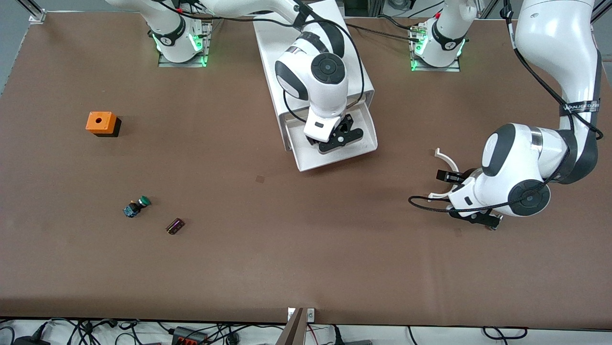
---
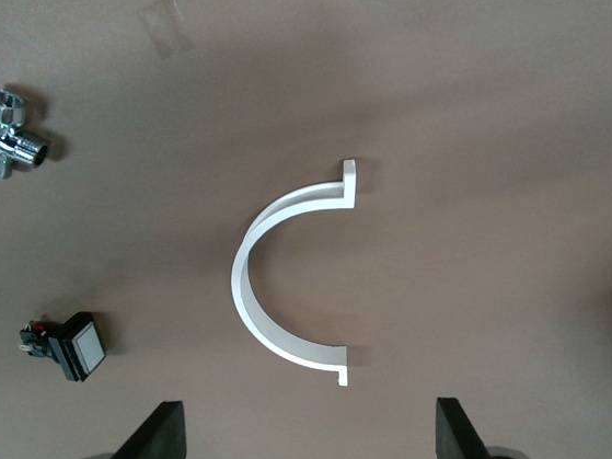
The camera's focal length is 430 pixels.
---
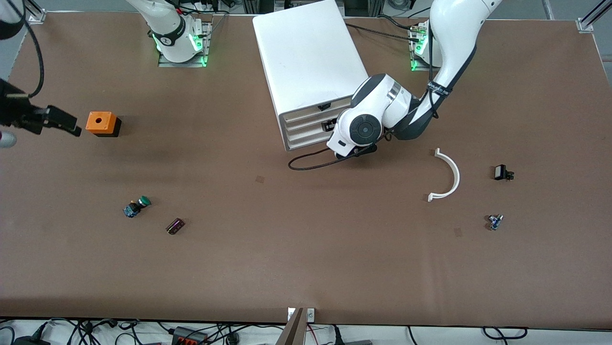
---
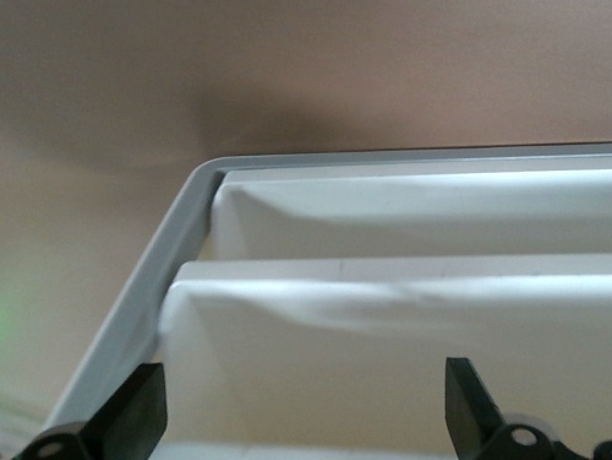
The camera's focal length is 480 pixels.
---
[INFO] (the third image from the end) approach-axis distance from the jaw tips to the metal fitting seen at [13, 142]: 11.8 centimeters
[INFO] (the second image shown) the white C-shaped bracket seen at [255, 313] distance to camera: 34.5 centimeters
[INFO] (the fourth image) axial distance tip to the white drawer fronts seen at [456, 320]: 2.0 centimeters
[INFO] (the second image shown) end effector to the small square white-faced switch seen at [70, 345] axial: 17.4 centimeters
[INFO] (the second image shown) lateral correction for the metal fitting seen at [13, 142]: left
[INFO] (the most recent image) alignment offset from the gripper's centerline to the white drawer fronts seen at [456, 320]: right by 5.6 centimeters, up by 1.0 centimeters
